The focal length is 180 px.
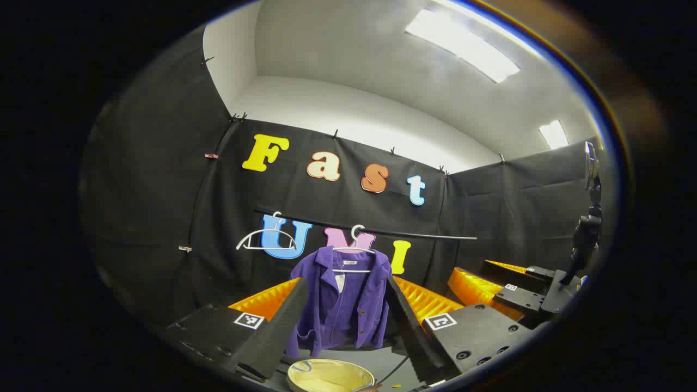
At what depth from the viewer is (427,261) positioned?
4.019ft

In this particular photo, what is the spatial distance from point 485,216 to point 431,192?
1.871 ft

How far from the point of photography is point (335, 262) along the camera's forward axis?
60.1cm

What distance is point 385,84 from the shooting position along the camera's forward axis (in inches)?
66.52

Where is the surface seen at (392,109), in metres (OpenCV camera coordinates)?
(0.566, -1.312, 1.913)

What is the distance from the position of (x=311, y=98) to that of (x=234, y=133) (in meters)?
1.129

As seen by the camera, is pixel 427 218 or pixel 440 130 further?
pixel 440 130

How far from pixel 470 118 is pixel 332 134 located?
1.940m

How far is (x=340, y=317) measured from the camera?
0.568 m

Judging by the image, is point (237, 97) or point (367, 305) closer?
point (367, 305)

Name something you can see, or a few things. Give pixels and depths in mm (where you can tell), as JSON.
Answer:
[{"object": "purple jacket", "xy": [343, 305], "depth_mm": 586}, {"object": "black rail", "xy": [414, 235]}, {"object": "empty white hanger", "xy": [261, 240]}, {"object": "cable", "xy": [395, 369]}, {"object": "laundry hamper", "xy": [330, 374]}]

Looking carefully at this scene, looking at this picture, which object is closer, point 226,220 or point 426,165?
point 226,220

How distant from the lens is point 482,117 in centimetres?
156.5

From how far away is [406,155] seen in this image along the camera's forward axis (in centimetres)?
146.0

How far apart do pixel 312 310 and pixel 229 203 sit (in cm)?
94.8

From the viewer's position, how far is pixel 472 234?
87.3 centimetres

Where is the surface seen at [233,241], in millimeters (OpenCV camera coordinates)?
(-771, 318, 955)

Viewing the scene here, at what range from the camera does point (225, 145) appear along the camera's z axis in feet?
3.436
